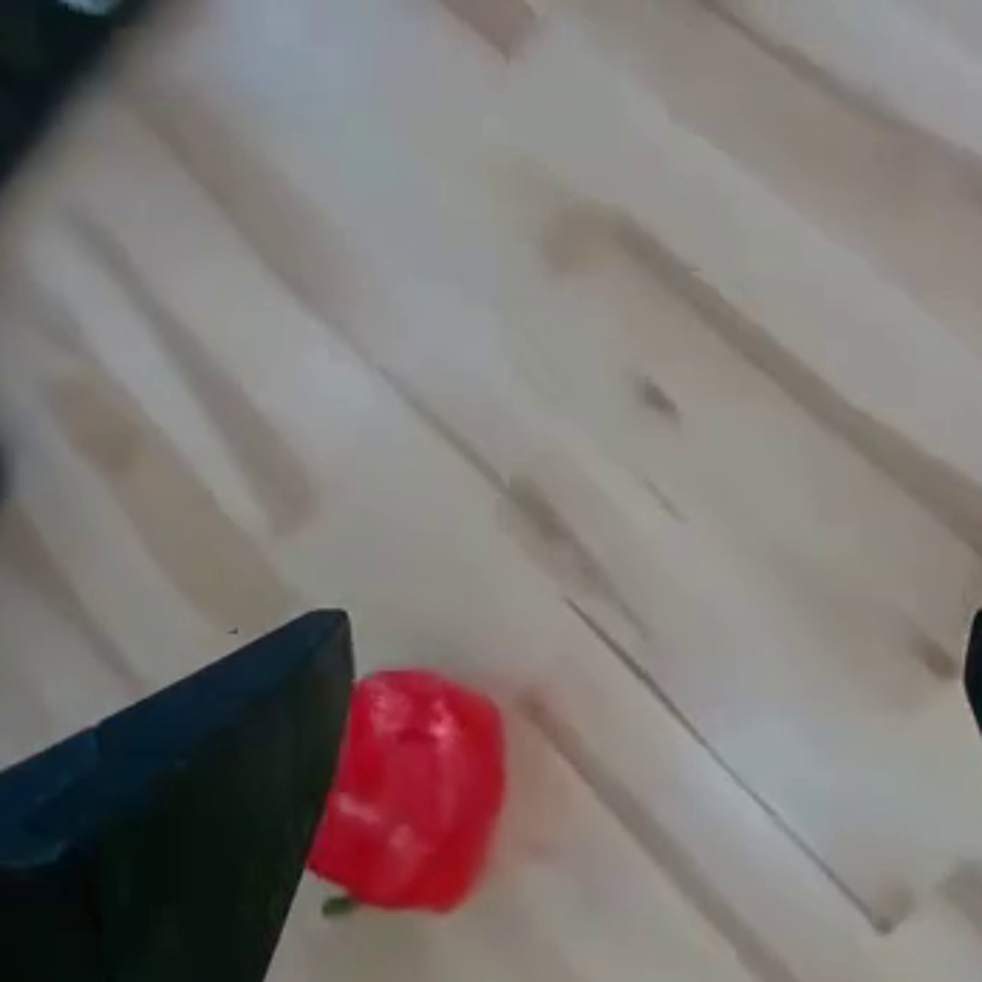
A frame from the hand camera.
<question>Must the end effector translate rightward to align with the red pepper at (x=420, y=773)? Answer in JSON.</question>
<answer>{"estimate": false}</answer>
<question>In the tool frame, where vertically is the red pepper at (x=420, y=773) compared with the gripper's line of pointing in m? Answer in JSON. Positive means up.</question>
<answer>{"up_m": -0.140}</answer>
<question>How much distance separates the camera from the red pepper at (x=420, y=773) in m? Answer in JSON.</question>
<answer>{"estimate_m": 0.315}</answer>
